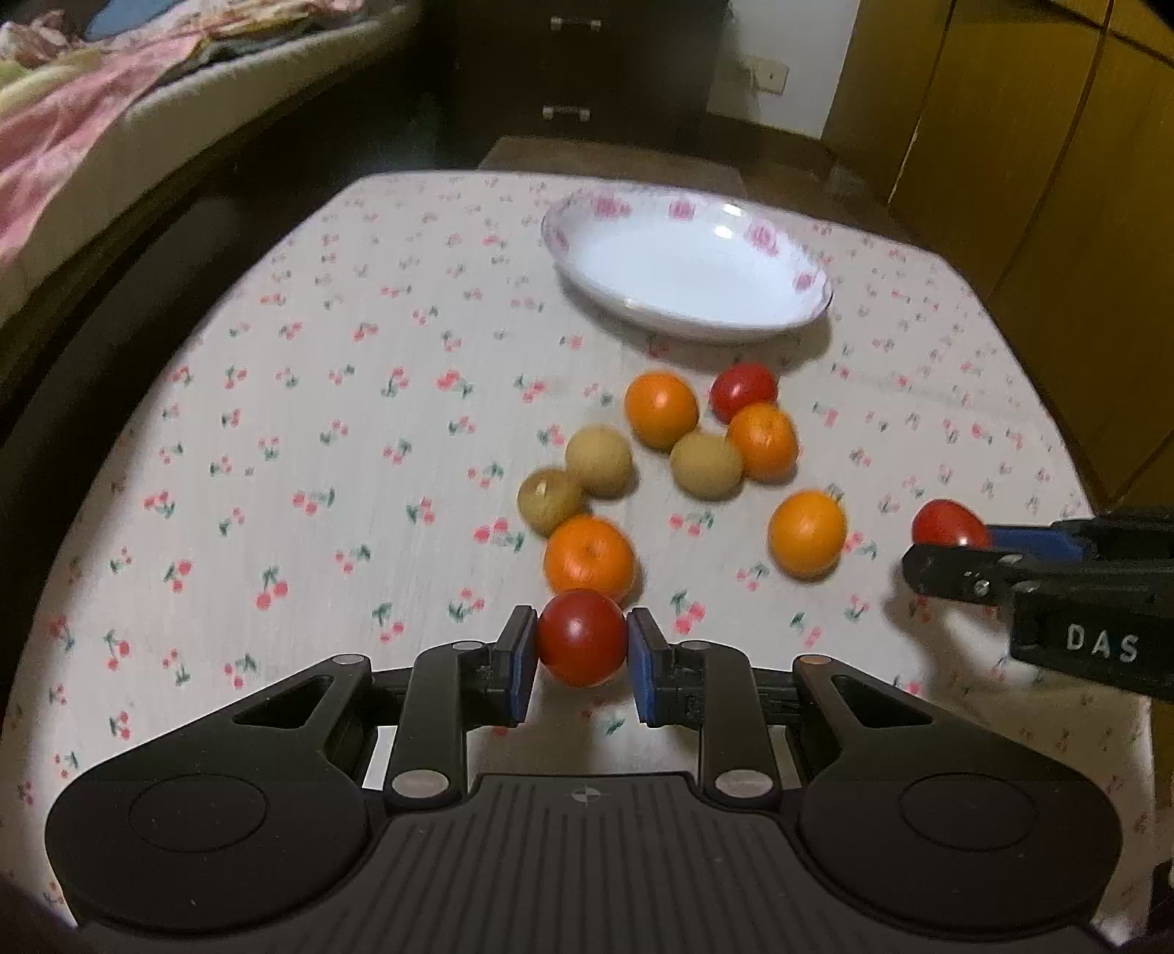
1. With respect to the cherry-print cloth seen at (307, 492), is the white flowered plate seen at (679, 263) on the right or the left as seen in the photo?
right
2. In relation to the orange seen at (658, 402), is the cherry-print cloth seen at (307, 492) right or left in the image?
left
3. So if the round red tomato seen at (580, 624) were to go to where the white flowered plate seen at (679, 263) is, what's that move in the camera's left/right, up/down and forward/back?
right 2.6 inches; up 7.7 inches; forward 8.1 inches
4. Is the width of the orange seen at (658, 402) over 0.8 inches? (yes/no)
yes
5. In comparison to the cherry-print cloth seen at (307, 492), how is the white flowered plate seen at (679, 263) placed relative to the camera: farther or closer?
farther
